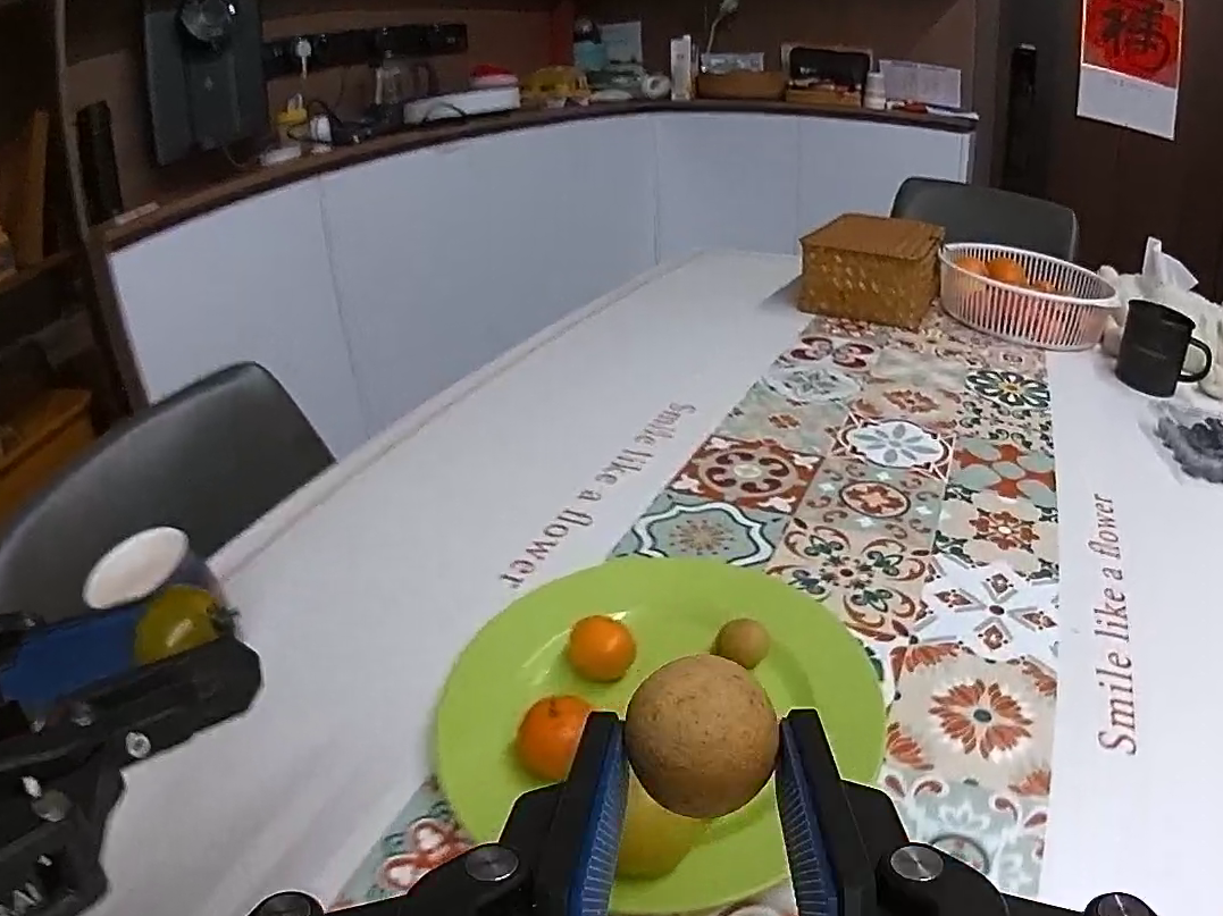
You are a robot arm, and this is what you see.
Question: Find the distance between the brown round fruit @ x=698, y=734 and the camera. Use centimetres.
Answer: Roughly 10.6 cm

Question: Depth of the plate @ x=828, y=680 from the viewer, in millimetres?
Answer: Roughly 346 mm

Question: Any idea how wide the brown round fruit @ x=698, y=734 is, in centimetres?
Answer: Roughly 2.5 cm

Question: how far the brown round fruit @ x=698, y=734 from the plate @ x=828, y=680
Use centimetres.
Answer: Roughly 25.1 cm

